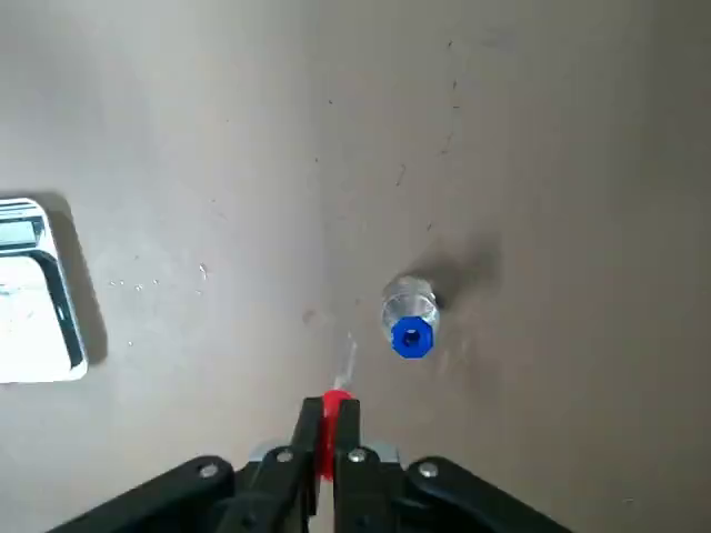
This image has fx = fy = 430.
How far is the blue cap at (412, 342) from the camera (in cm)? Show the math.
True size: about 3.5 cm
Endpoints: (412, 317), (412, 358)
Size in the image = 358 - 317 = 41 px
Depth = focal length * true size / size in the image = 430 * 3.5 / 41 = 36.7 cm
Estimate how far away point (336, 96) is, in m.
0.412
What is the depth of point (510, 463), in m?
0.505
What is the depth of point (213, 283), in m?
0.468
